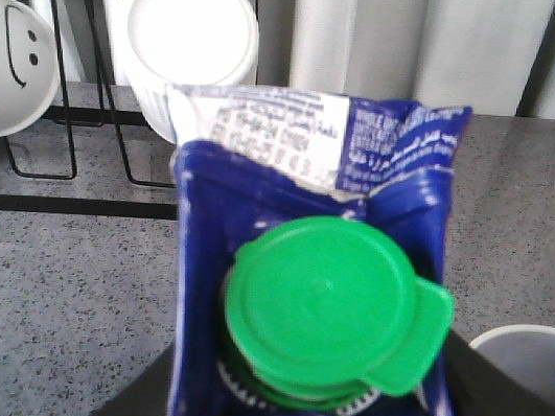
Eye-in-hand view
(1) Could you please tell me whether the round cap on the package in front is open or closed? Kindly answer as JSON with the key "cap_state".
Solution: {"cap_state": "closed"}
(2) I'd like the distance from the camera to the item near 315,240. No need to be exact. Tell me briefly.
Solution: 0.08 metres.
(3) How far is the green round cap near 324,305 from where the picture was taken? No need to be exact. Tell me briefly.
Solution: 0.08 metres from the camera.
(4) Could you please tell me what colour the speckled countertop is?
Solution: The speckled countertop is grey.
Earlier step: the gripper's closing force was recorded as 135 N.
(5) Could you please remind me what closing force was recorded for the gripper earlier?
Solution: It was 135 N.
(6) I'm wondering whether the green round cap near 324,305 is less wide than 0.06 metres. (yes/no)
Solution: yes
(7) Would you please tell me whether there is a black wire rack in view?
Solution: Yes, there is a black wire rack at the upper left.
